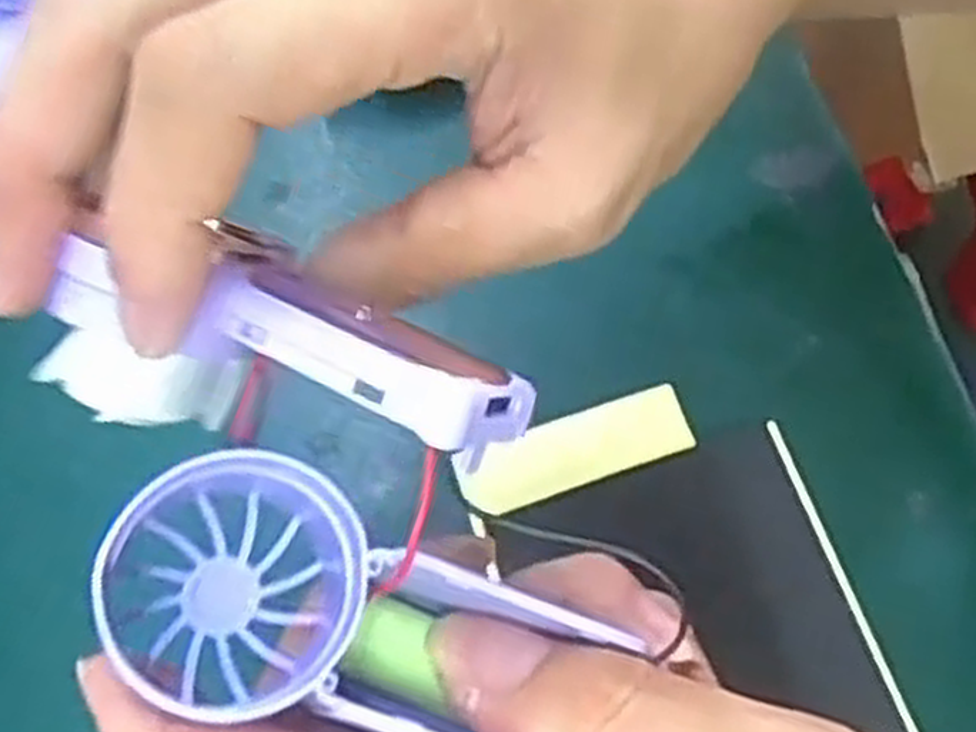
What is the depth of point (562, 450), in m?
0.377
